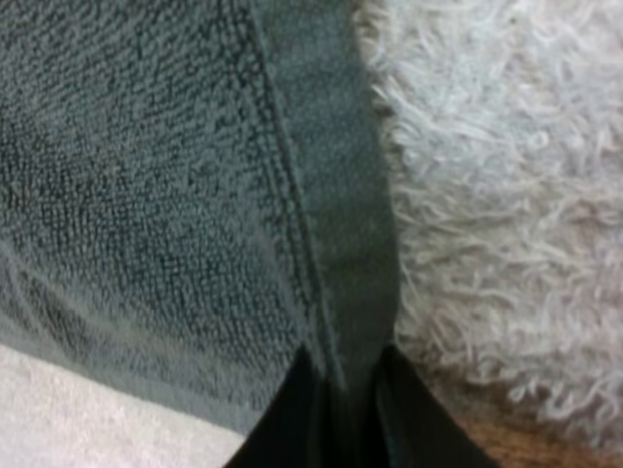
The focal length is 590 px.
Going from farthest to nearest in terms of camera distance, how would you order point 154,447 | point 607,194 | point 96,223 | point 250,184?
point 154,447, point 96,223, point 250,184, point 607,194

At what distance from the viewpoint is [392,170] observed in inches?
4.03

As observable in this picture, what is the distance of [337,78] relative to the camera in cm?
9.8

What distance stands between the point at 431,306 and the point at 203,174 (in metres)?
0.053

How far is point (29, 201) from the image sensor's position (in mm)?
172

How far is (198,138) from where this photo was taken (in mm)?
118

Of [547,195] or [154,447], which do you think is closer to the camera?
[547,195]

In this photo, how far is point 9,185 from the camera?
0.177m

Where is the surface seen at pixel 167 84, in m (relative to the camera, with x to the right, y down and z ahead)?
(-0.030, -0.031, 0.117)

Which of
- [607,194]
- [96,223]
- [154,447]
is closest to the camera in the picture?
[607,194]

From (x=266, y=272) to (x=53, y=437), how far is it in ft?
0.620

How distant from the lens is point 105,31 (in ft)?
0.397

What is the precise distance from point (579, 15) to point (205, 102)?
6.6 cm

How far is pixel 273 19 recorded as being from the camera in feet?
0.315

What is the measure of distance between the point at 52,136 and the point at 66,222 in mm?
25

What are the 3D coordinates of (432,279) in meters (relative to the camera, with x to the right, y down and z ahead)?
(0.020, 0.006, 0.102)

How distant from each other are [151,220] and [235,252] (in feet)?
0.087

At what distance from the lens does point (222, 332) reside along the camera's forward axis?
142mm

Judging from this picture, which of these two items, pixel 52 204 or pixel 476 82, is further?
pixel 52 204

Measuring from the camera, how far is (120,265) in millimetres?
156

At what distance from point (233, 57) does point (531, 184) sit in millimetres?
55

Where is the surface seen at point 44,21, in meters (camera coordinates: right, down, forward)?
(-0.061, -0.049, 0.132)
